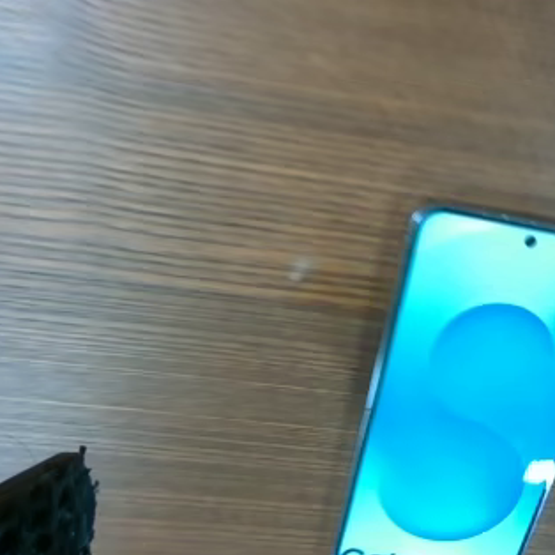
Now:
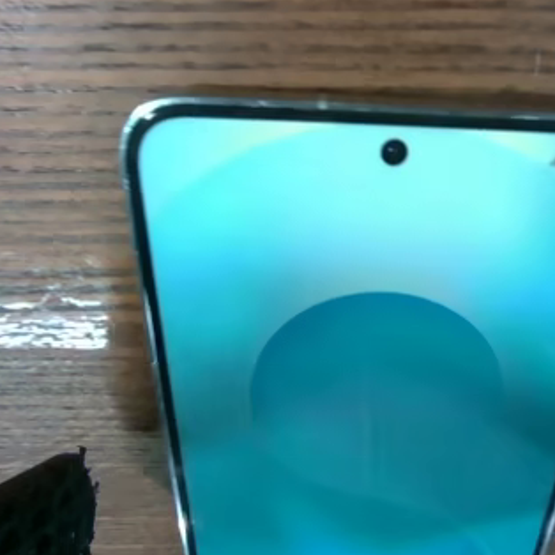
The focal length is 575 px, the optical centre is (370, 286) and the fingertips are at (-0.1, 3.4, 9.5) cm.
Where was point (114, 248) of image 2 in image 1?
[374, 266]
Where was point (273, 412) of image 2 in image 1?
[439, 360]
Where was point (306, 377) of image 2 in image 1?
[460, 348]
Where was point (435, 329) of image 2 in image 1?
[528, 329]
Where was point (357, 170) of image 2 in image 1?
[513, 248]
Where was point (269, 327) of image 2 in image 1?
[451, 316]
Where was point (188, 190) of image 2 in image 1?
[436, 246]
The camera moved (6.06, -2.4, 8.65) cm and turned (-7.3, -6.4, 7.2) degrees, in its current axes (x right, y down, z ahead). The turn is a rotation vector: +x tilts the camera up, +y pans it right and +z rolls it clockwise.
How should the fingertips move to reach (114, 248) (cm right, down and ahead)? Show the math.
Match in image 1: (374, 266)
Lens distortion: small
Without the rotation = (374, 266) rotated by (7.3, 6.4, -7.2) degrees = (432, 187)
Disparity in x = 432 - 114 = 318 px
Pixels from centre = 432 - 370 = 62 px
Depth = (focal length × move right - pixels from centre × move ahead) / disparity = (575 × 6.06 - 62 × 8.65) / 318 = (3484.5 - 536.3) / 318 = 2948.2 / 318 = 9.3 cm
Right of the camera = (x - centre x) × depth / focal length = (114 - 370) × 9.3 / 575 = -4.1 cm
Down from the camera = (y - centre y) × depth / focal length = (248 - 286) × 9.3 / 575 = -0.6 cm
From the fingertips = (right, down, depth) - fingertips = (-4.1, -0.6, 9.3) - (-0.1, 3.4, 9.5) = (-4.0, -4.0, -0.2) cm
Is that point where the fingertips would close? no
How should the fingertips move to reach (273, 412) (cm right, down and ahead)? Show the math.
Match in image 1: (439, 360)
Lens distortion: small
Without the rotation = (439, 360) rotated by (7.3, 6.4, -7.2) degrees = (509, 274)
Disparity in x = 509 - 273 = 236 px
Pixels from centre = 509 - 370 = 139 px
Depth = (focal length × move right - pixels from centre × move ahead) / disparity = (575 × 6.06 - 139 × 8.65) / 236 = (3484.5 - 1202.35) / 236 = 2282.15 / 236 = 9.7 cm
Right of the camera = (x - centre x) × depth / focal length = (273 - 370) × 9.7 / 575 = -1.6 cm
Down from the camera = (y - centre y) × depth / focal length = (412 - 286) × 9.7 / 575 = 2.1 cm
From the fingertips = (right, down, depth) - fingertips = (-1.6, 2.1, 9.7) - (-0.1, 3.4, 9.5) = (-1.5, -1.3, 0.2) cm
Is that point where the fingertips would close? maybe
